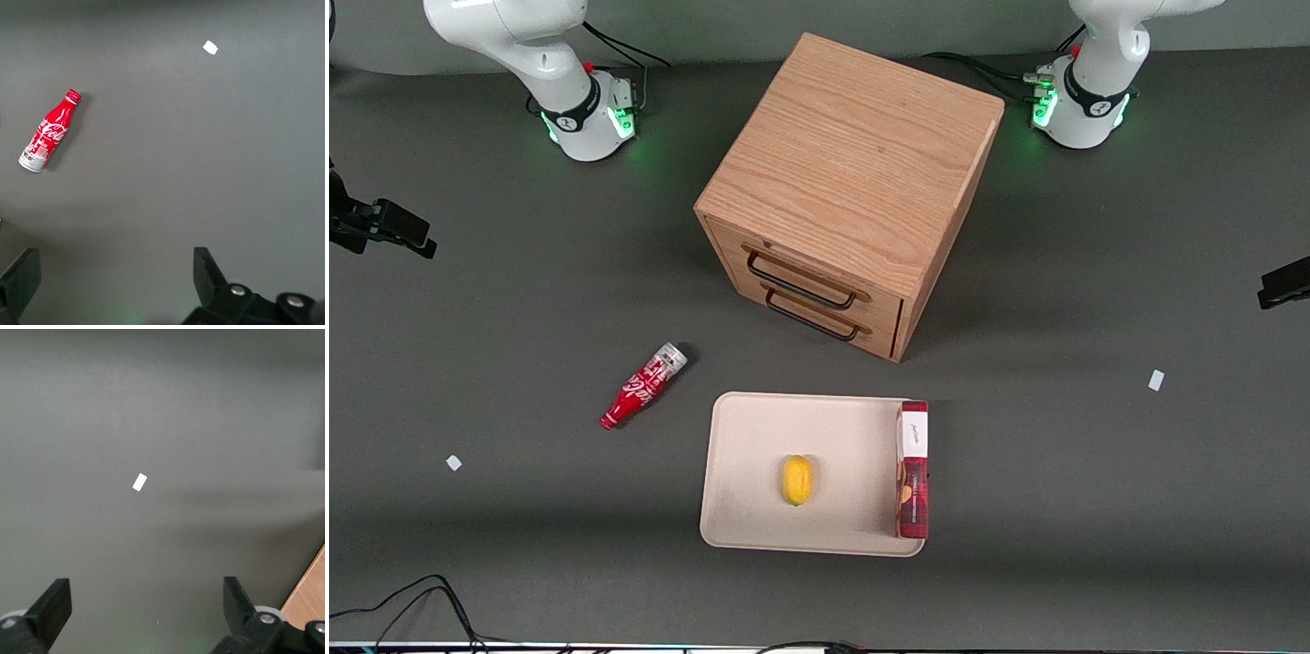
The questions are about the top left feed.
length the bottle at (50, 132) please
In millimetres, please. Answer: about 189mm
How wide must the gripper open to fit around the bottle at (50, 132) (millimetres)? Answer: about 53mm
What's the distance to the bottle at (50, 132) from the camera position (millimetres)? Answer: about 521mm
